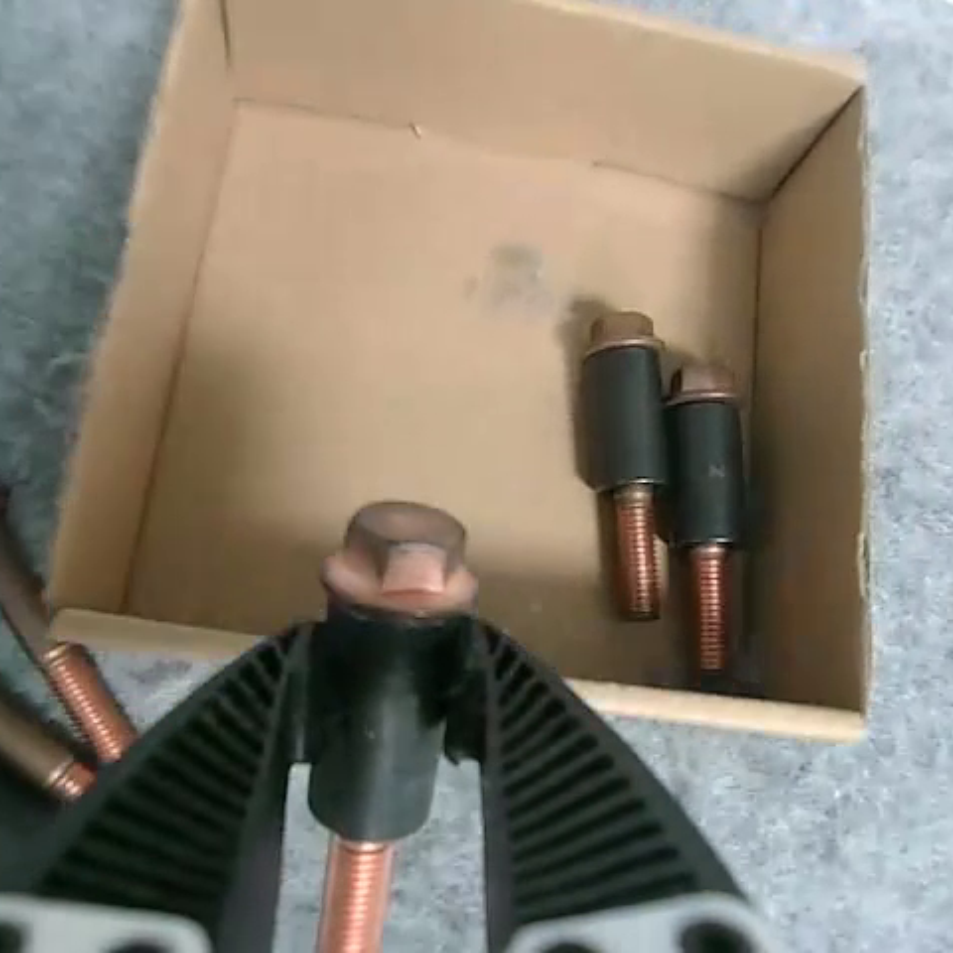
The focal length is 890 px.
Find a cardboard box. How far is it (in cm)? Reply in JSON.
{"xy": [390, 193], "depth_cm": 24.9}
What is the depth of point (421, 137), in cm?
25.4
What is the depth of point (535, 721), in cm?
10.2
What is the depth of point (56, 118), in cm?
24.3
